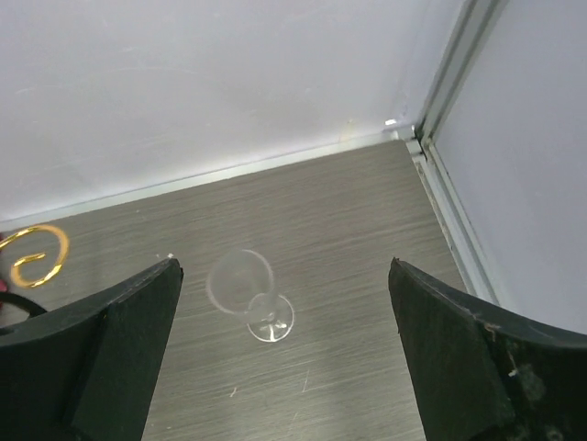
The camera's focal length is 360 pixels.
If I'm looking through this camera, how far away is the surface at column 305, row 233, in cm? 52.6 cm
Estimate the camera's range to the surface at column 352, row 54. Measure in cm. 43.8 cm
depth from camera for the surface at column 382, row 102
Measure in cm. 53.4 cm
Going by depth from the camera, is the surface at column 517, row 380 the nearer one relative to the surface at column 119, row 175? Reply YES or NO. YES
How much distance separates the camera from the surface at column 117, row 197, in cm? 57.5 cm
camera to the surface at column 326, row 199 distance pls
Measure in cm. 54.4 cm
